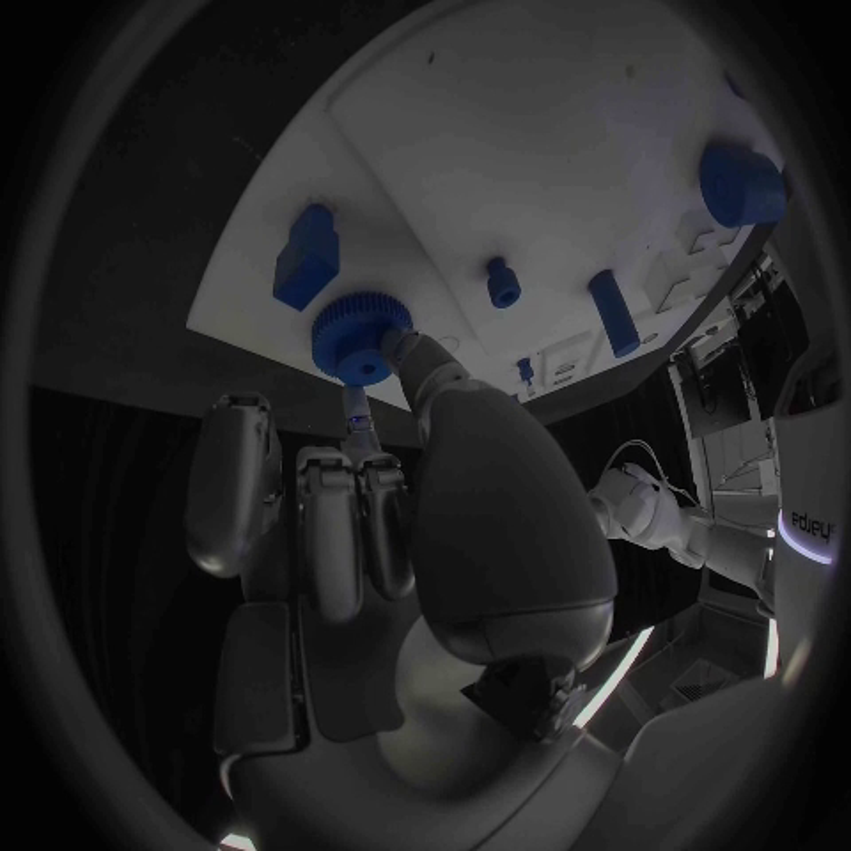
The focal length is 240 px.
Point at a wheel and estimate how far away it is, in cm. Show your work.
Location: (360, 335)
Edge pixels: (337, 378), (377, 293)
Size in pixels = √((377 - 337)² + (378 - 293)²) = 94 px
Actual size ≈ 4.6 cm
Depth = focal length × actual size / size in pixels = 240 × 4.6 / 94 = 11.7 cm
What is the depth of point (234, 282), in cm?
7.9
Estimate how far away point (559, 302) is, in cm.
12.1
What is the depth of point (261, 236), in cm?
6.8
